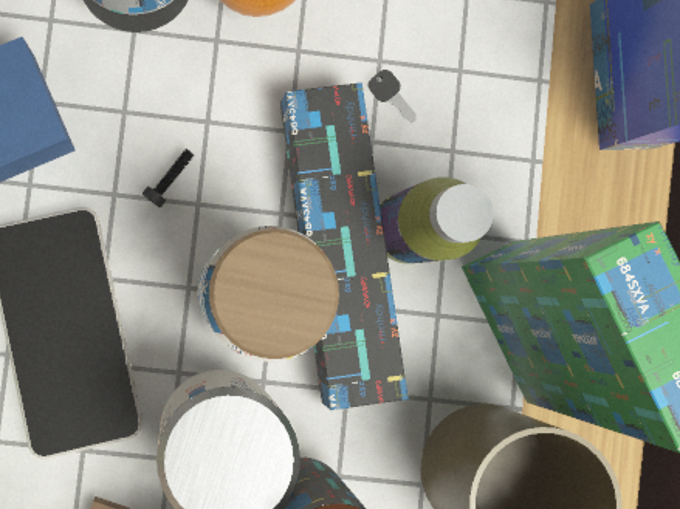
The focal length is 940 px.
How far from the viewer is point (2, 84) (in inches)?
20.71

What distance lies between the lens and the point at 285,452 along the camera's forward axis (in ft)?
1.591

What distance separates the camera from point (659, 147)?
0.646 metres

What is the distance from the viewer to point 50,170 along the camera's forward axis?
575 mm

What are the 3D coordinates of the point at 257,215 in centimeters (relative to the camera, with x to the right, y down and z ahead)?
(-5.3, -2.5, 59.7)

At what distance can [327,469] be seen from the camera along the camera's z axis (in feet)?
1.859

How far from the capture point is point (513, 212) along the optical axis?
0.626 metres

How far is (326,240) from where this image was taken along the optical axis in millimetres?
567

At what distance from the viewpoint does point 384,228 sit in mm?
572

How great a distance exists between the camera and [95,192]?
0.579 m
